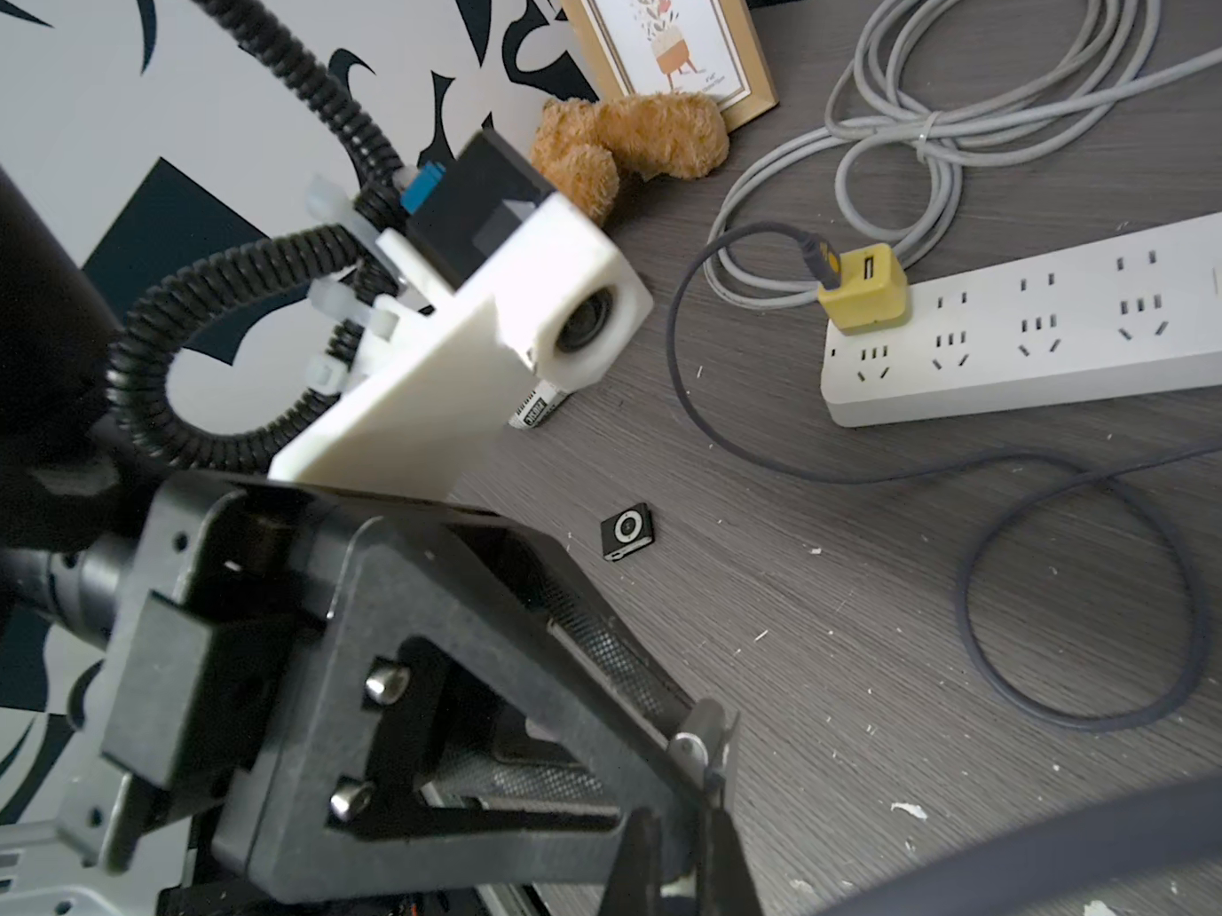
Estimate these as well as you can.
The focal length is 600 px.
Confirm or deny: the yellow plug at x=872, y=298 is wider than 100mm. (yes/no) no
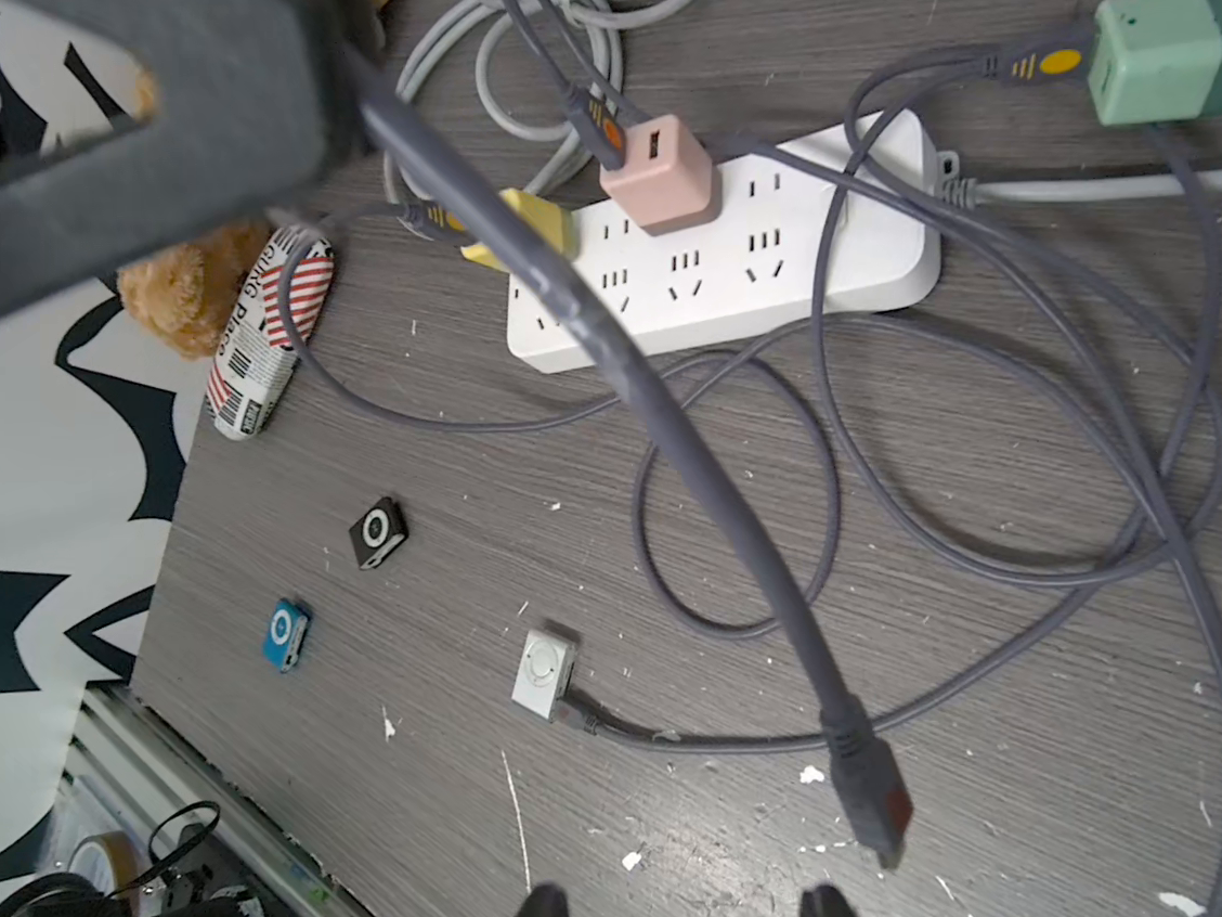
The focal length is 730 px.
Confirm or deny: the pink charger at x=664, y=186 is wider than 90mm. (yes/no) no
